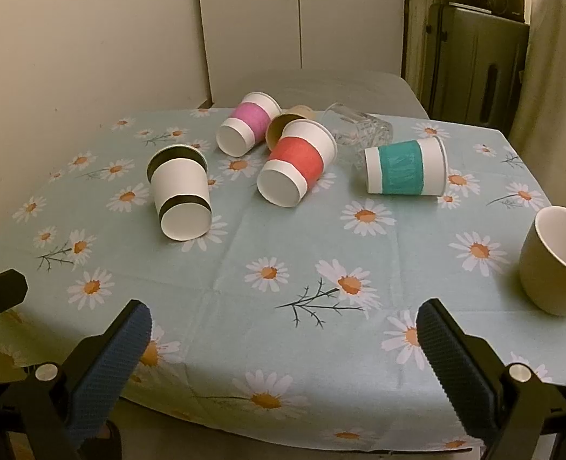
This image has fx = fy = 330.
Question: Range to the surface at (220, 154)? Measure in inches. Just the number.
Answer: 19

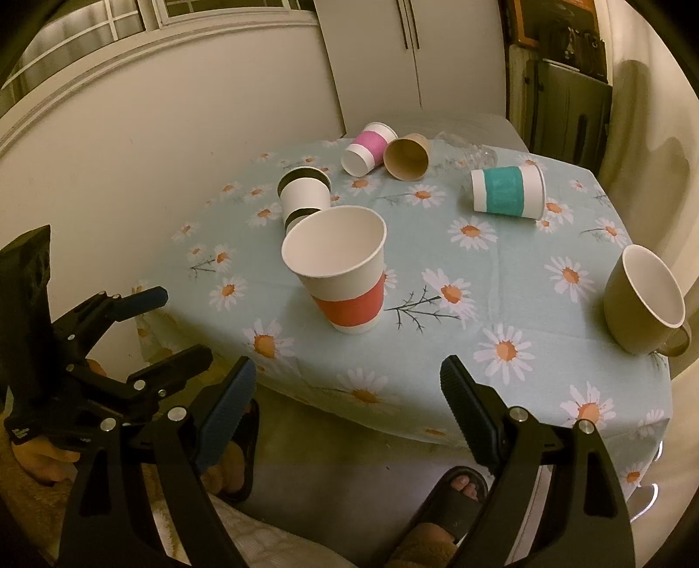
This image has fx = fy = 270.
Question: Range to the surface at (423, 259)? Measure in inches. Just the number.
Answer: 11

